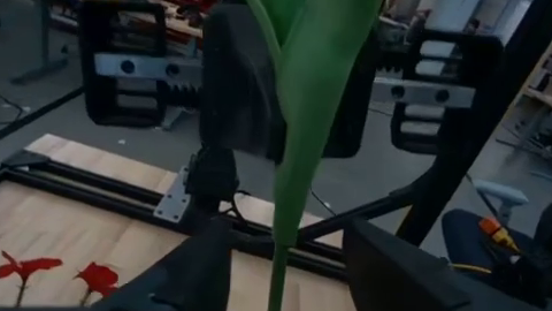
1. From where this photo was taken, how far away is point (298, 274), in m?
It's roughly 0.685 m from the lens.
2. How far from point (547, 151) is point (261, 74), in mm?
Roughly 5777 mm.
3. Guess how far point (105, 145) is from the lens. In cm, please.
245.4 cm.
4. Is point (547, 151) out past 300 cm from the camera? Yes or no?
Yes.
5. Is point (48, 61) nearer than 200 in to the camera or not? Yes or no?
Yes.
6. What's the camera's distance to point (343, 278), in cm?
Around 70.6 cm.
